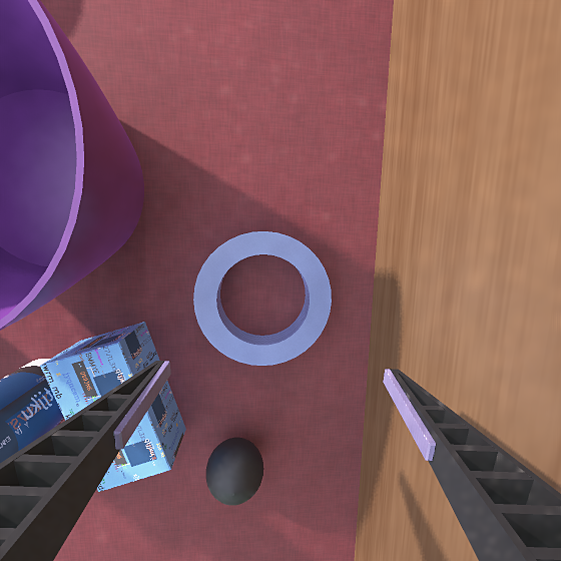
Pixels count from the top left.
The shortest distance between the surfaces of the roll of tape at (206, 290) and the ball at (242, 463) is 7.3 cm.
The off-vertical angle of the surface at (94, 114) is 7°.
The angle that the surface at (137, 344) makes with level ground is 90°.
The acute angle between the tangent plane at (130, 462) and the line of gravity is 90°.
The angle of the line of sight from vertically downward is 10°.
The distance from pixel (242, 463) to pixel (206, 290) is 14.7 cm.
